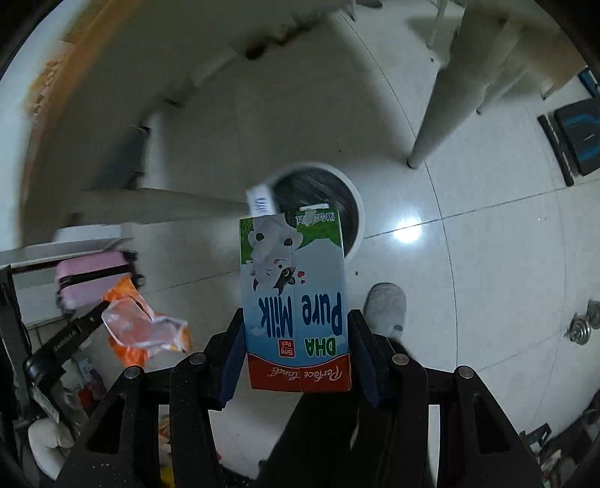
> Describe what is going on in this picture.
A black two-jawed gripper holds a printed carton above a round bin on a pale tiled floor, with a person's foot, furniture legs and assorted items around it.
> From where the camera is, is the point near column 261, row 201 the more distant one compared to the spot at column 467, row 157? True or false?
False.
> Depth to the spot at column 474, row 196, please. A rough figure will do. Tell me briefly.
Roughly 55 centimeters from the viewpoint.
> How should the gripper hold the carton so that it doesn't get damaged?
Gently by its sides, without crushing it.
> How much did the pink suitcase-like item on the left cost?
The photo doesn't show what it cost, so I can't tell.
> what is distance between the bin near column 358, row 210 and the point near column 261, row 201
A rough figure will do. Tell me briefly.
Roughly 20 centimeters in a straight line.
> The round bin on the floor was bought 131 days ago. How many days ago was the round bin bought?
The round bin was bought 131 days ago.
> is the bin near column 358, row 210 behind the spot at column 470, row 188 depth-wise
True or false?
False.
